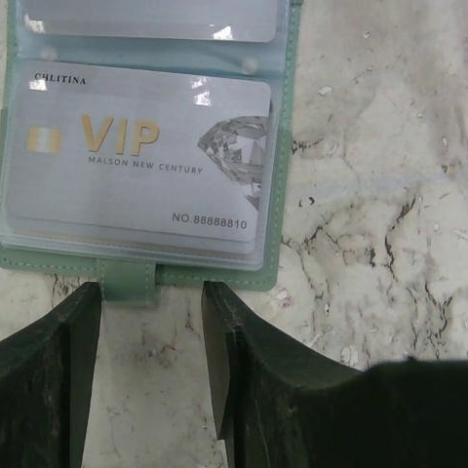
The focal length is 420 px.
fingertip distance (the small sage-green bifold card holder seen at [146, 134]):
5.4 cm
